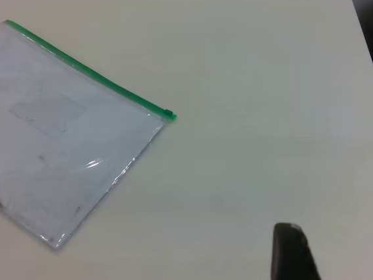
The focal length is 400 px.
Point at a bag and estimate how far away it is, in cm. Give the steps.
Position in the image: (67, 145)
Edges: (5, 214), (88, 67)
Size in the image = √((88 − 5)² + (214 − 67)²) = 169 px
Physical size ≈ 23.4 cm
Distance = focal length × physical size ÷ size in the image = 400 × 23.4 ÷ 169 = 55.4 cm
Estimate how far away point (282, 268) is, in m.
0.097
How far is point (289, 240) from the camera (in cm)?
11.4
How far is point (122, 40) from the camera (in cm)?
62.5
